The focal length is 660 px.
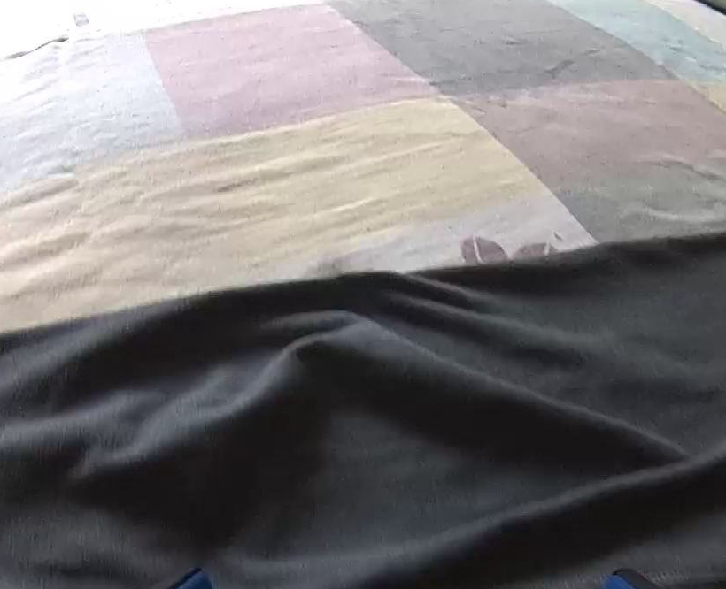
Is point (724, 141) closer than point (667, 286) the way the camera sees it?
No

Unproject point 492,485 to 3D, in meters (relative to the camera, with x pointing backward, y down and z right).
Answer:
(-0.215, 0.065, 0.044)

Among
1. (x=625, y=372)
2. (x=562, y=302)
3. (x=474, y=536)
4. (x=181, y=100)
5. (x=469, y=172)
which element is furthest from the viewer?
(x=181, y=100)

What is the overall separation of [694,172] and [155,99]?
14.05 inches

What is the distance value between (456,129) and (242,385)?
0.759 feet

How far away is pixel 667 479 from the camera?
8.17 inches

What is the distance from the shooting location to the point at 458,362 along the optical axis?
0.833 feet

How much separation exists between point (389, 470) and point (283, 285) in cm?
9.5

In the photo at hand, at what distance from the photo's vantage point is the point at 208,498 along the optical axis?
205 millimetres

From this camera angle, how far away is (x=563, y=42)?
1.783 feet

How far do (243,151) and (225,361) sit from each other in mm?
164

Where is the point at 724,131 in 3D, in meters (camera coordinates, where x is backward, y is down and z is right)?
(-0.449, -0.139, 0.274)

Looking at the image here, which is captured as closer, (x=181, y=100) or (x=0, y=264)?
(x=0, y=264)

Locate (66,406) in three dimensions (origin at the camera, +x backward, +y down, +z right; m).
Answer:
(-0.228, 0.038, -0.112)

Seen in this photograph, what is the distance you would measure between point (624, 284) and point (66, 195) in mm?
295

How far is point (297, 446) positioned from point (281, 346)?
0.156ft

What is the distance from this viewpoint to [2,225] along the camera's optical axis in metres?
0.319

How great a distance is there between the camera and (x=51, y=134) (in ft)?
1.281

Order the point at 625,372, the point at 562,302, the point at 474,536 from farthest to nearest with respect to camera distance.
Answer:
the point at 562,302 → the point at 625,372 → the point at 474,536

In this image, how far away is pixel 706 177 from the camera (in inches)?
15.22

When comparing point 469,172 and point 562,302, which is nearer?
point 562,302

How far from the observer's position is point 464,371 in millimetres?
238

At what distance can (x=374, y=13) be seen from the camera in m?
0.566
